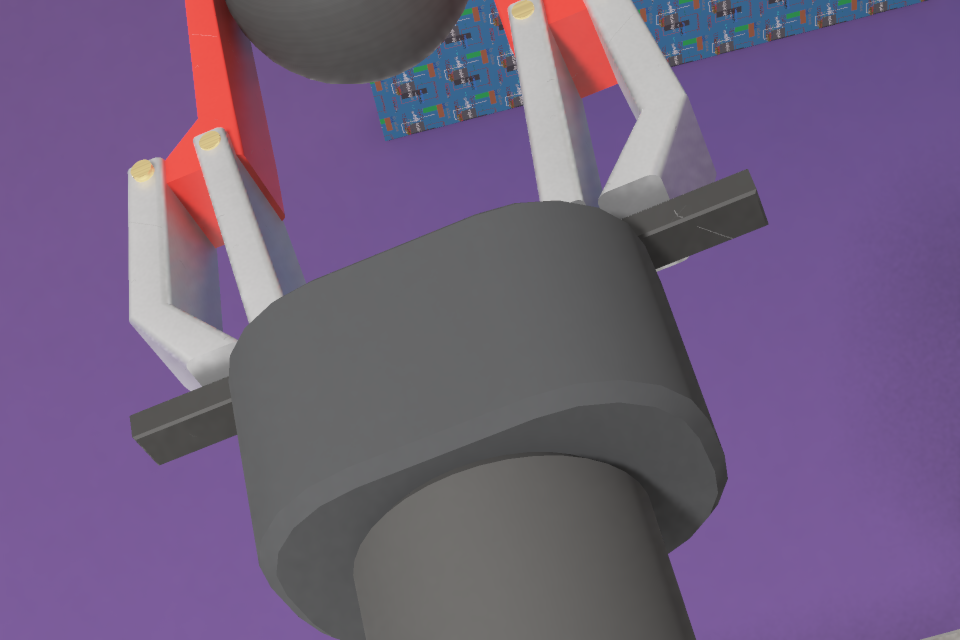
How far off is the spot at (602, 510) from whoever took this picture? Tell me briefly. Answer: 0.291 m.
From where this photo was taken, how far away is the spot at (841, 499)? Answer in a sentence. Answer: It's about 1.625 m away.
closer one? the spot at (117, 17) / the spot at (214, 398)
Answer in a sentence. Answer: The spot at (214, 398) is closer.
How much distance separates the camera from the spot at (396, 341)? Answer in a sentence. Answer: It's about 0.306 m away.
For this image, determine the depth of the spot at (146, 147). Tell me briefly. Answer: Roughly 2.067 m.
how far between the spot at (602, 510) and the spot at (497, 288)
Answer in a sentence. Answer: I'd say 0.041 m.
Please give distance of the spot at (396, 341) from the spot at (117, 17). Answer in a sentence. Answer: My estimate is 2.000 m.
